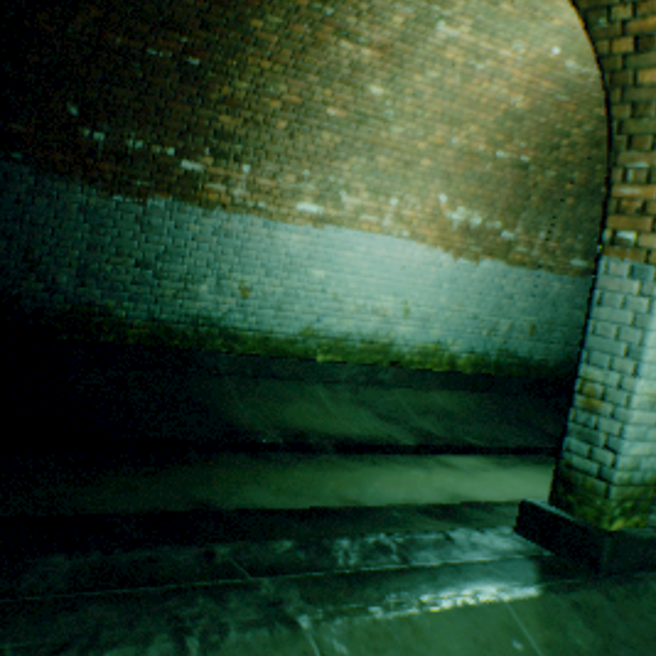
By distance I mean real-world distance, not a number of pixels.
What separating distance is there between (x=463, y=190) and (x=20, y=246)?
581 centimetres

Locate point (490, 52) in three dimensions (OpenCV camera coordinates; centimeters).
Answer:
(173, -307, 910)

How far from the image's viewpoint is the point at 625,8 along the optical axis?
4781mm

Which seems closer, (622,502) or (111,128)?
(622,502)

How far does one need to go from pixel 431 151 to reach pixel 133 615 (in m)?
7.93

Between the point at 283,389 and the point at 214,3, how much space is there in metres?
4.22

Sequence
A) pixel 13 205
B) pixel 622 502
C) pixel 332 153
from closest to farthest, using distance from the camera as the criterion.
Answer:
1. pixel 622 502
2. pixel 13 205
3. pixel 332 153

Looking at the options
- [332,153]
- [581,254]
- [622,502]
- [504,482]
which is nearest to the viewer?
[622,502]

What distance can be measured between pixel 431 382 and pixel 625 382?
19.8ft

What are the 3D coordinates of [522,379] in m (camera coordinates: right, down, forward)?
(2.73, 0.74, 12.03)

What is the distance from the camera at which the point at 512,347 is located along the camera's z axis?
1192 centimetres

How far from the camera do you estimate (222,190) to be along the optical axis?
8518 millimetres

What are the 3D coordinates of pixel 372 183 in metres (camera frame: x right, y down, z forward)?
(0.47, -1.76, 9.69)

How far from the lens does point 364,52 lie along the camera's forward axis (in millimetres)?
8546

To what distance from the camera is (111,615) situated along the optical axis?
3.04 m

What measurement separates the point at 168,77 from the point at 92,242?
182cm

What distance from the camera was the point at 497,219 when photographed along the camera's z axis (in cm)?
1113

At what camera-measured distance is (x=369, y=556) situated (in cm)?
431

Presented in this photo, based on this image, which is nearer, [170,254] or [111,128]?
[111,128]

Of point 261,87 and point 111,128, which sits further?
point 261,87

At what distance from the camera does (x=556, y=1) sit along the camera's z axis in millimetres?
7848

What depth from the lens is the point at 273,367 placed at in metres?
9.29

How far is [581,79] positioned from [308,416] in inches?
205
